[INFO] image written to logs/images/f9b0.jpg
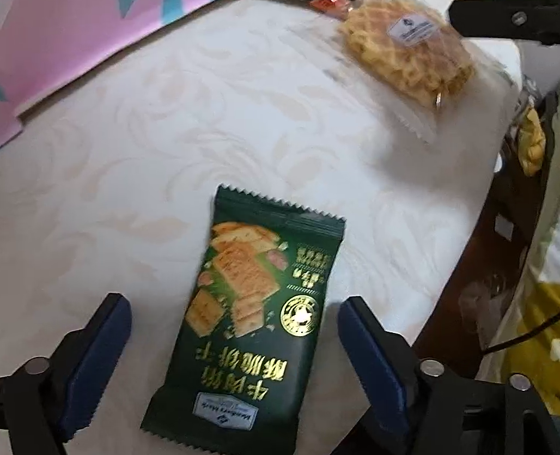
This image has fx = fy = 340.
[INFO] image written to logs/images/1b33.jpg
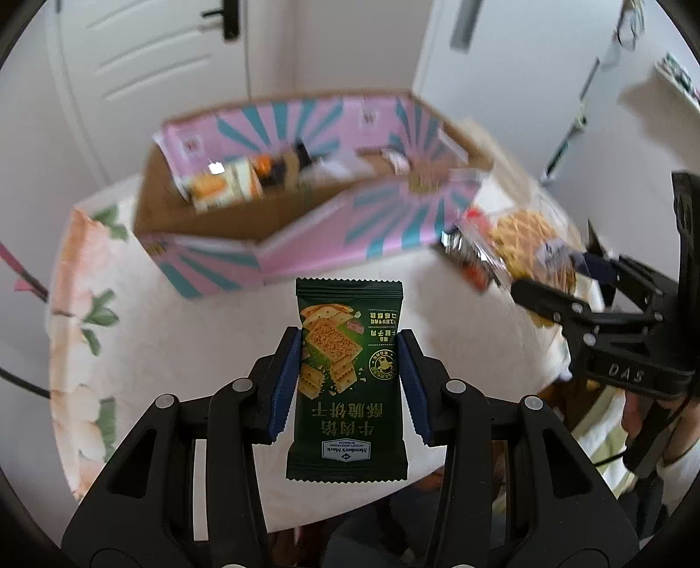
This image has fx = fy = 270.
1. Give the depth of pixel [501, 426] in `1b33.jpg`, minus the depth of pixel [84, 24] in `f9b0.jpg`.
-63 millimetres
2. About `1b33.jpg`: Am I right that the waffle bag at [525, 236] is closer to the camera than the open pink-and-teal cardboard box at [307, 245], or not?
yes
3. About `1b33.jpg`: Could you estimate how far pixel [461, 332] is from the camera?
232 millimetres
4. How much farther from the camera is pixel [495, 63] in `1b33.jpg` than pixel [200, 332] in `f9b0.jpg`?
241 millimetres
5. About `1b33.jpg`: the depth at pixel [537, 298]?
131 millimetres
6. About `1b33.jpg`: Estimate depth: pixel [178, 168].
243 millimetres
